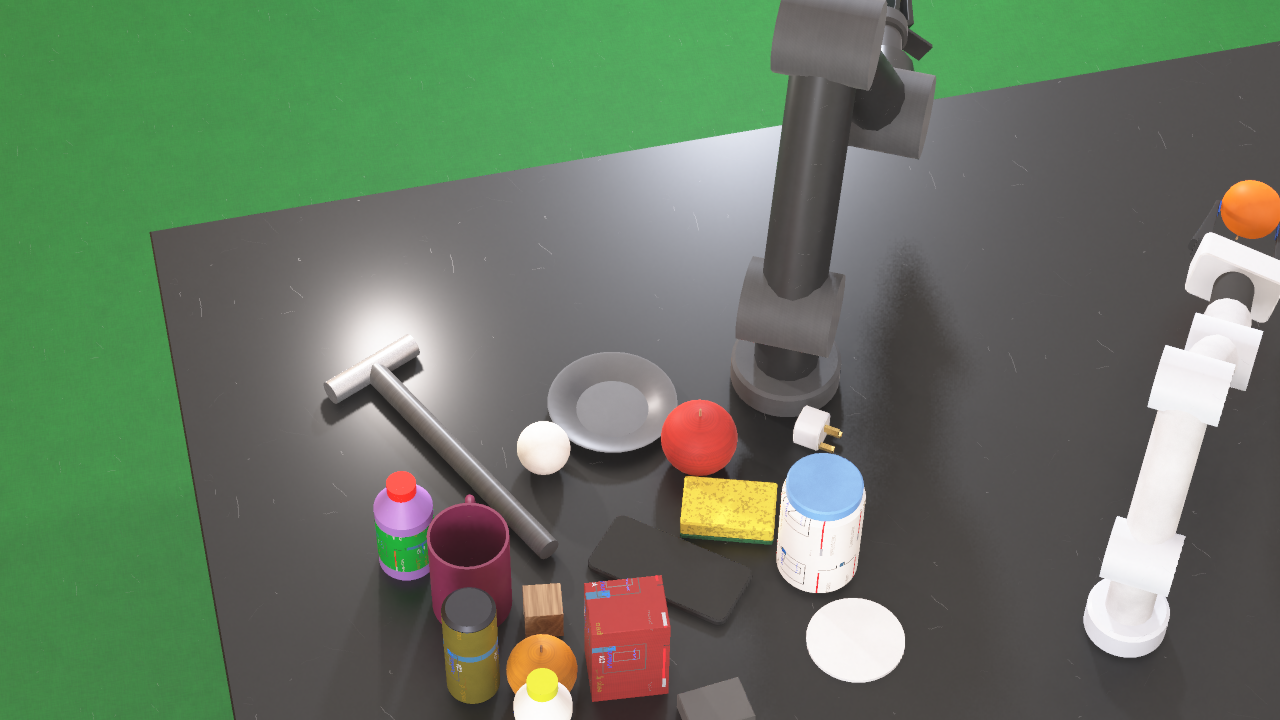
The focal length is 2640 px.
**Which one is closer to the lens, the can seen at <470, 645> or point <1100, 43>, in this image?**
the can seen at <470, 645>

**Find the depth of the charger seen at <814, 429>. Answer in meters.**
2.81 m

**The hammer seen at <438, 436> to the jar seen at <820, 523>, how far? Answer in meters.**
0.44 m

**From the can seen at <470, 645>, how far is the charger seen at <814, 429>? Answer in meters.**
0.48 m

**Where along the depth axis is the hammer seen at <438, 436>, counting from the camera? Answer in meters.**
2.81 m

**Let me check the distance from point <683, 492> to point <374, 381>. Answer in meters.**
0.37 m

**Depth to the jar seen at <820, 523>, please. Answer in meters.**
2.62 m

